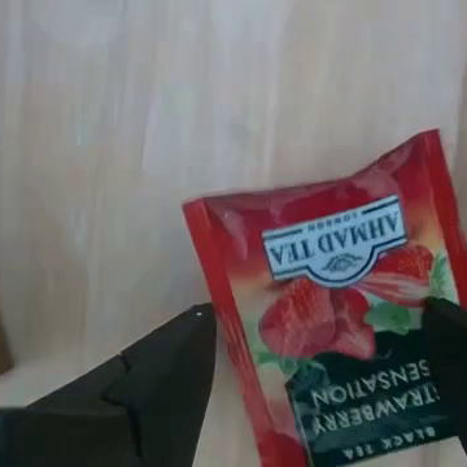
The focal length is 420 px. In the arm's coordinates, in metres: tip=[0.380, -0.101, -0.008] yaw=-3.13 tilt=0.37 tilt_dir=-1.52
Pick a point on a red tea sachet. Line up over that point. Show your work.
Red tea sachet: pixel (332, 292)
Where the gripper would land: (316, 311)
Gap right in the picture ≈ 0.003 m
Gap up in the picture ≈ 0.007 m
Picture right, in the arm's axes = (cos(yaw), sin(yaw)) = (cos(-3.13), sin(-3.13)) = (-1.000, -0.012)
Picture up, in the arm's axes = (-sin(yaw), cos(yaw)) = (0.012, -1.000)
Move = gap right × picture right + gap up × picture up = 0.003 × (-1.000, -0.012) + 0.007 × (0.012, -1.000) = (-0.003, -0.007) m
Goal = tip + move = (0.380, -0.101) + (-0.003, -0.007) = (0.377, -0.108) m
Distance to move = √((-0.003)² + (-0.007)²) = 0.008 m
Lined up before moving (within 0.02 m)? 0.008 < 0.02, so yes
